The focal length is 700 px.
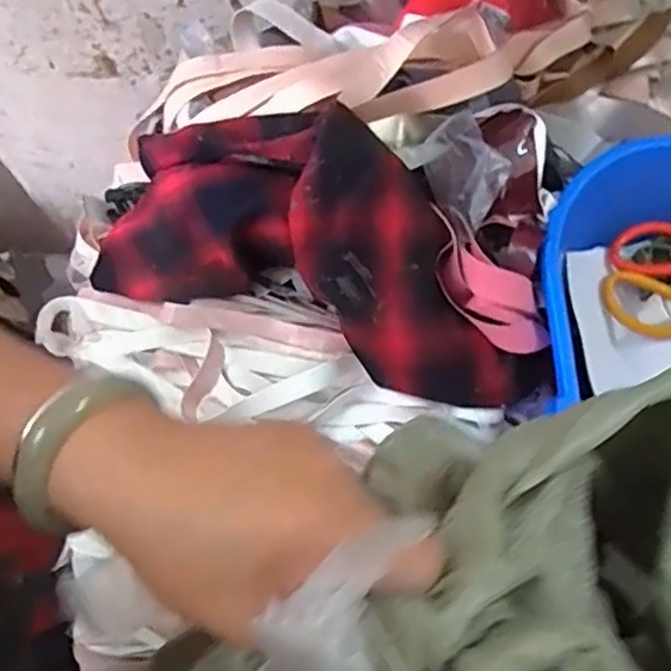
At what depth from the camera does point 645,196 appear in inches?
24.63

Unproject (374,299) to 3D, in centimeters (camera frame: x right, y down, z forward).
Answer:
(3.0, -2.8, 54.5)

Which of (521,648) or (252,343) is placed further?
(252,343)

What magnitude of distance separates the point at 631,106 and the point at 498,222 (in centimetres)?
20.8

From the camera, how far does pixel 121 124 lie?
0.878 metres

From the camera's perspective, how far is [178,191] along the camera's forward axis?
0.601 meters

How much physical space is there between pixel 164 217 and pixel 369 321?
0.213 metres

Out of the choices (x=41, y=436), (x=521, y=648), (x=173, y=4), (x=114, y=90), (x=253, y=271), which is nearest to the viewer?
(x=521, y=648)

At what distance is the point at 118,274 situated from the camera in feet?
2.168

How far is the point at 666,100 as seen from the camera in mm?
727

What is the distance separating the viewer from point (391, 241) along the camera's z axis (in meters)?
0.543

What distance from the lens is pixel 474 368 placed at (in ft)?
1.836

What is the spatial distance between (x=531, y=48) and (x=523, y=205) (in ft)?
0.485

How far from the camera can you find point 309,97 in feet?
1.953

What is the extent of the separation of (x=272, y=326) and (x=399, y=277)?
0.428 feet

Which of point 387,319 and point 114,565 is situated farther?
point 387,319

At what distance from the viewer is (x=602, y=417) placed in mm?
307

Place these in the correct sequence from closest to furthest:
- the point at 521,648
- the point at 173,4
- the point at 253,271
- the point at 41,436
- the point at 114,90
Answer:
1. the point at 521,648
2. the point at 41,436
3. the point at 253,271
4. the point at 173,4
5. the point at 114,90

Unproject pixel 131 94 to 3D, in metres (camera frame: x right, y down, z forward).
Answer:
(-0.238, -0.282, 0.820)

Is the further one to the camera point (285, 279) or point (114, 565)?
point (285, 279)

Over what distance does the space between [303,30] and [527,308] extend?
0.330 metres

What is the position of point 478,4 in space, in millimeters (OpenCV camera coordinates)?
(129, -299, 631)

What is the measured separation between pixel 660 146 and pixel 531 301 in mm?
178
